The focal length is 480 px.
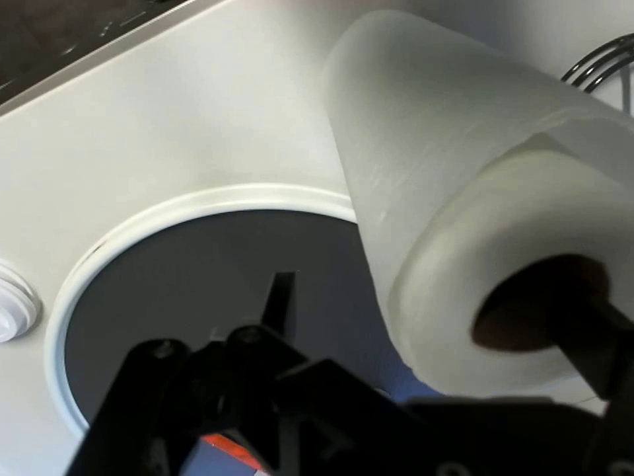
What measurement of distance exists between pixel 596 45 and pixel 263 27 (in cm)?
26.3

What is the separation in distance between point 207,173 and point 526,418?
35.9 cm

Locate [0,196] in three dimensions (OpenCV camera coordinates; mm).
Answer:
(-266, -35, 417)

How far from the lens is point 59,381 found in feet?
1.626

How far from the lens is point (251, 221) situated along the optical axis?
1.380ft

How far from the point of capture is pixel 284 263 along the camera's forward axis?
0.445m

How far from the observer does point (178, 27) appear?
0.360 m

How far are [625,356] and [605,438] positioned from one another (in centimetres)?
5.6

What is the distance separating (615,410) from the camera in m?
0.083

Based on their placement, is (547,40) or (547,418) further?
(547,40)

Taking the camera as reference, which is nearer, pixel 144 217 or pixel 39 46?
pixel 144 217

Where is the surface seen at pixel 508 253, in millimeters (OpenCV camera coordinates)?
(53, 4, 132)

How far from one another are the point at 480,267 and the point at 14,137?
1.302 feet

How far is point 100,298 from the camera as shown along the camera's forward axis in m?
0.454

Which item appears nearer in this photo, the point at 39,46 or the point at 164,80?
the point at 164,80

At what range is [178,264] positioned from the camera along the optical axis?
44.0cm

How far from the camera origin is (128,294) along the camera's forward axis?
45.4 cm
